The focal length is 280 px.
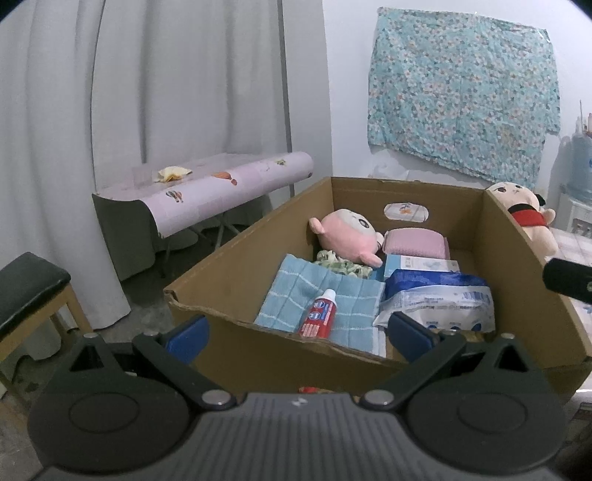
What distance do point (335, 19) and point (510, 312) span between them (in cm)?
169.3

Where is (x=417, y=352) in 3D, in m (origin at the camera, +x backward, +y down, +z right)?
(-0.102, 0.044, 0.051)

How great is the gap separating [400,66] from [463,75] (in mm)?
428

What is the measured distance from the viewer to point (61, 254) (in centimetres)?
73.4

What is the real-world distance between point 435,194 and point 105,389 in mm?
487

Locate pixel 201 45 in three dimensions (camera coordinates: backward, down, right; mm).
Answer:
(-1034, -1006, -475)

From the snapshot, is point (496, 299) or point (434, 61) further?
point (434, 61)

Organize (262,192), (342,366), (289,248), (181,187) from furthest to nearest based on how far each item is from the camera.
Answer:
1. (262,192)
2. (181,187)
3. (289,248)
4. (342,366)

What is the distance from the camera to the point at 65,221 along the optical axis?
723 millimetres

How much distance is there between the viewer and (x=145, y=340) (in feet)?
0.279

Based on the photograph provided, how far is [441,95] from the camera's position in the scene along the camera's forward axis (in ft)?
4.527

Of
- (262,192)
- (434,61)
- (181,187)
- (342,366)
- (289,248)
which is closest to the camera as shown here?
(342,366)

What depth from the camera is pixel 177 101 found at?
1064 mm

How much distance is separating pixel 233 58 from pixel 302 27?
0.439 meters

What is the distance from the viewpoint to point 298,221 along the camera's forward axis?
0.380 metres

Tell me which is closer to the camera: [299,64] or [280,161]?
[280,161]

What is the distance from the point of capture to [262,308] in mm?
305

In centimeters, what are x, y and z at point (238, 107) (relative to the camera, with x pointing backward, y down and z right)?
(-133.3, -76.2, -31.8)

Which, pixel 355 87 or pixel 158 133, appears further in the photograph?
pixel 355 87

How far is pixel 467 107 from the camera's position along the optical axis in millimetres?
1311

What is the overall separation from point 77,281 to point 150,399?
43.07 inches

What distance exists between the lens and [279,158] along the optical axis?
1.066 metres

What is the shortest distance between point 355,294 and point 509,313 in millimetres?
185
